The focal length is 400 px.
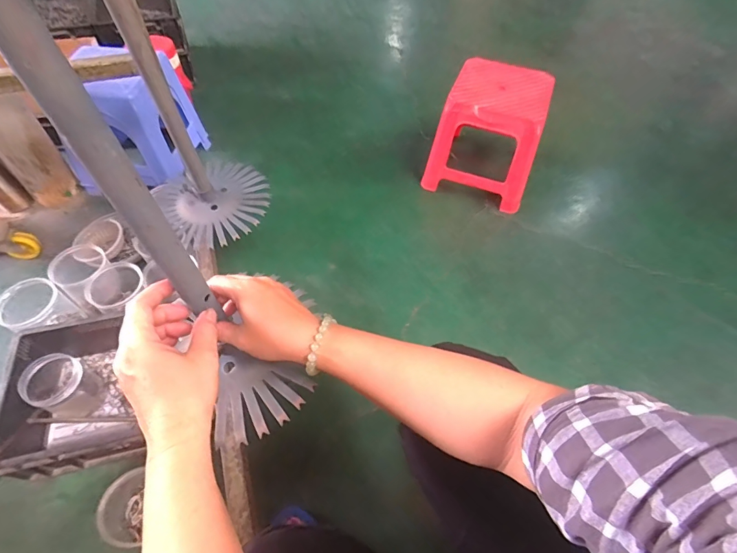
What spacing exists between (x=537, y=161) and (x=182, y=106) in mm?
1049

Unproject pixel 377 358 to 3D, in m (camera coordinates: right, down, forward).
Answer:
(0.008, 0.071, 0.347)

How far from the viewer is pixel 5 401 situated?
0.661 metres

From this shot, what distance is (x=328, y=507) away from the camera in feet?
2.297

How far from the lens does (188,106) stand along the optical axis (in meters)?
1.117

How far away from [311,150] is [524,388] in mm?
1041

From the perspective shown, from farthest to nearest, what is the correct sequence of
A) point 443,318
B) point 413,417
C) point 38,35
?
point 443,318
point 413,417
point 38,35

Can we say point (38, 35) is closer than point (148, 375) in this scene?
Yes

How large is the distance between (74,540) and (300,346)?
641 millimetres

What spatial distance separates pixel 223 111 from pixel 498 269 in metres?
1.067

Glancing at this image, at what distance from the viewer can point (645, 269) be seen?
106.4cm

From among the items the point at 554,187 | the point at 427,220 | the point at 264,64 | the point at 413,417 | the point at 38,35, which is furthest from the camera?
the point at 264,64

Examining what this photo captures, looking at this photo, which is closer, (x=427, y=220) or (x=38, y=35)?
(x=38, y=35)

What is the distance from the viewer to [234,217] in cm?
68.9

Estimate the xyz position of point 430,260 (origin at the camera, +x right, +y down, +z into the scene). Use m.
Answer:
(0.153, -0.040, 0.994)

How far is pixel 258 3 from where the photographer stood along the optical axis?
177.5 cm

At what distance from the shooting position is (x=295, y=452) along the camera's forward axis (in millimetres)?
731

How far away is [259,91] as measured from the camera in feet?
4.602

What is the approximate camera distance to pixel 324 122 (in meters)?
1.309

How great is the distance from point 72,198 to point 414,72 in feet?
3.672

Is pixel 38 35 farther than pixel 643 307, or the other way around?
pixel 643 307

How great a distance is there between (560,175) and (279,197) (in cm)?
86.4

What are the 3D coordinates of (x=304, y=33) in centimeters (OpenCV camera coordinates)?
(-27.3, -103.1, 169.2)
